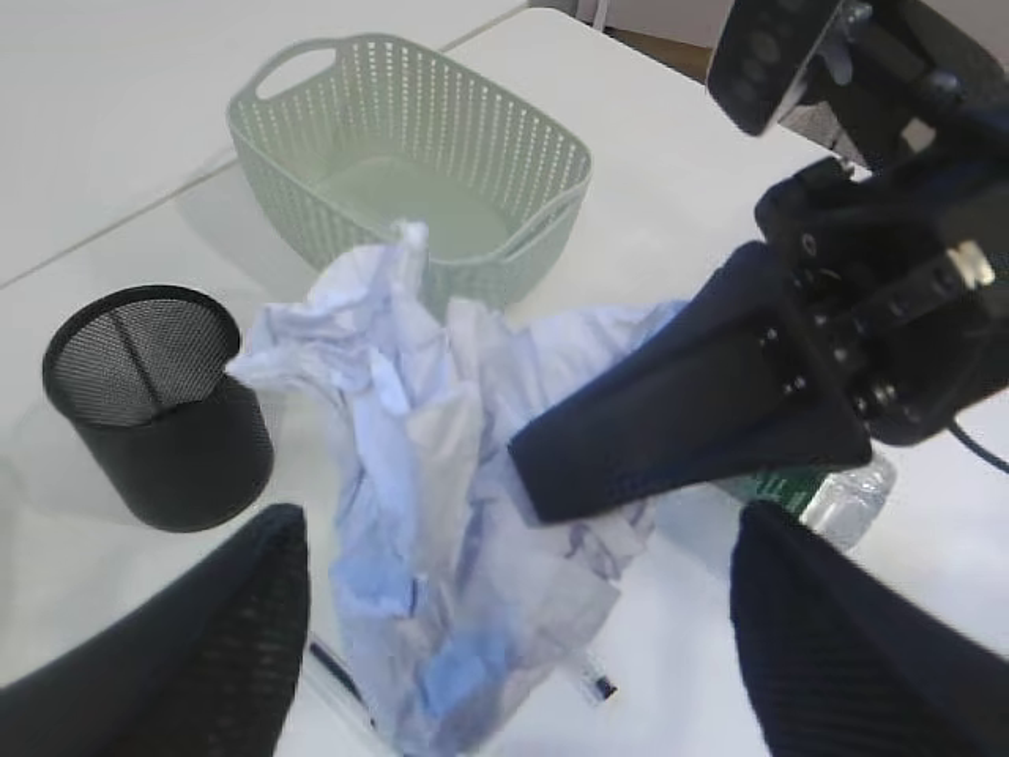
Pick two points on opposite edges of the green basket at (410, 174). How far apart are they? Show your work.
True size ≈ 22.7 cm
Edges: (228, 102), (569, 236)
Size in the image = √((569 - 228)² + (236 - 102)²) = 366 px
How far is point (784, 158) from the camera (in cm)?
64.0
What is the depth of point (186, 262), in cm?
51.6
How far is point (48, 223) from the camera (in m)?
0.526
